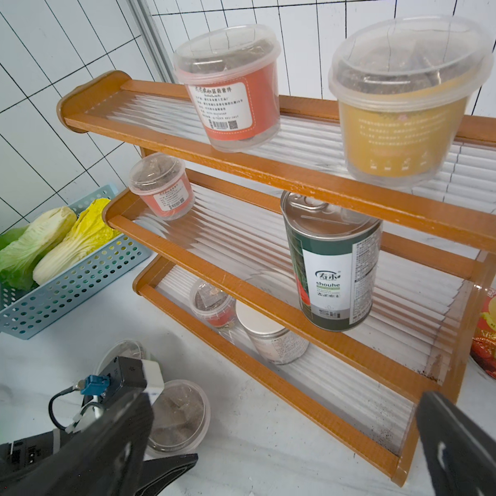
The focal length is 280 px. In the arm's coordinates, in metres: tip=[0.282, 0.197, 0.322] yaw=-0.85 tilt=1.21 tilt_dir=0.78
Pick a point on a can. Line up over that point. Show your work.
Can: pixel (279, 345)
Spot straight below the gripper: (327, 485)
Error right in the picture ≈ -0.045 m
Error up in the picture ≈ 0.123 m
Picture right, in the arm's axes = (cos(yaw), sin(yaw)) = (cos(-0.85), sin(-0.85)) = (0.660, -0.751)
Picture up, in the arm's axes = (-sin(yaw), cos(yaw)) = (0.751, 0.660)
Move = error right × picture right + error up × picture up = -0.045 × (0.660, -0.751) + 0.123 × (0.751, 0.660) = (0.063, 0.115) m
Goal = tip + move = (0.282, 0.197) + (0.063, 0.115) = (0.345, 0.312) m
Distance to move = √(0.063² + 0.115²) = 0.131 m
Lined up before the move (within 0.02 m)? 0.131 ≥ 0.02, so no
